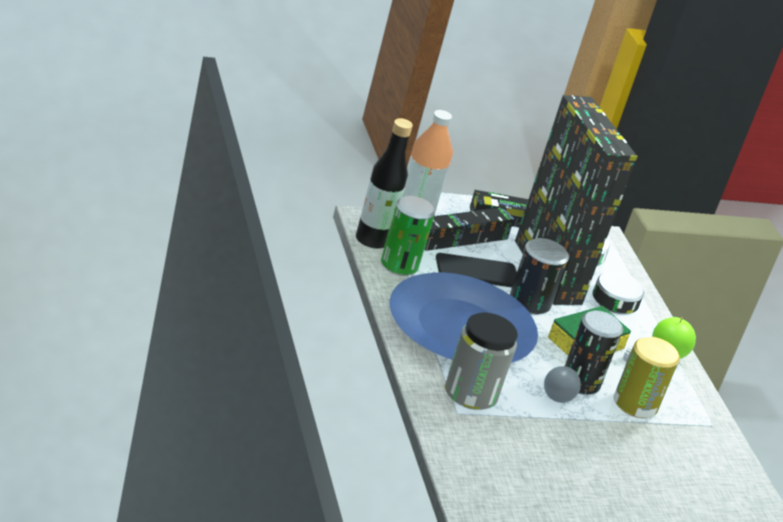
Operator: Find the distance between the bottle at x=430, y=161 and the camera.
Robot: 8.8 feet.
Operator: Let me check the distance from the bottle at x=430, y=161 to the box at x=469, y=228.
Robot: That's roughly 0.5 feet.
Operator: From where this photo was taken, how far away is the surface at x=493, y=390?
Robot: That's 7.7 feet.
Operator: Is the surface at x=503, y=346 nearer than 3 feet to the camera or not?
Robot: no
